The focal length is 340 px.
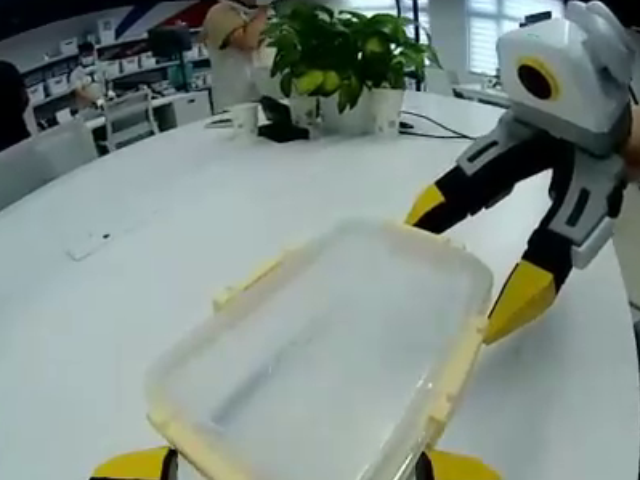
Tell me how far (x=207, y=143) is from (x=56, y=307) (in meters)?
0.576

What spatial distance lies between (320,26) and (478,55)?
4.703 meters

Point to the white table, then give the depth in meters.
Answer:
(15, 318), 0.247 meters

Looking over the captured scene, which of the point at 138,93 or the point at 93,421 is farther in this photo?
the point at 138,93

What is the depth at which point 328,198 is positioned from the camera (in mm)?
432

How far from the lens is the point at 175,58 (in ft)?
12.194

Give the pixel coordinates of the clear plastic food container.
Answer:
[328,371]

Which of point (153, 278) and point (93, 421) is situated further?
point (153, 278)

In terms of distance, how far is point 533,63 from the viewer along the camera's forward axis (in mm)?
129

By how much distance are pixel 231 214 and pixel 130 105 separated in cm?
296.9

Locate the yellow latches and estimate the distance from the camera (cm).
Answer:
[456, 381], 11.9 cm

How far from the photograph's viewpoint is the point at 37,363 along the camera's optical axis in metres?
0.198

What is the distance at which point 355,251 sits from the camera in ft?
0.661

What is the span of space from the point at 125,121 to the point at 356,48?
2.796 meters

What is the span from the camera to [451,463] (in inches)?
3.23

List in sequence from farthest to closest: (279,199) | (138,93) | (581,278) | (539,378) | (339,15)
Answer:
(138,93), (339,15), (279,199), (581,278), (539,378)

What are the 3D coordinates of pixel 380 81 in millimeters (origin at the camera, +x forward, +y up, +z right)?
(675, 348, 134)

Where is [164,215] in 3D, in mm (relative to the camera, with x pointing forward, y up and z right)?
(416, 37, -203)

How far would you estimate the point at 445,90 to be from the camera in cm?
332.6

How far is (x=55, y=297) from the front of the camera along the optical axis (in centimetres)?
27.4

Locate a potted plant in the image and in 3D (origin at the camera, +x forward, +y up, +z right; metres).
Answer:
(337, 61), at (0.636, 0.371, 0.041)
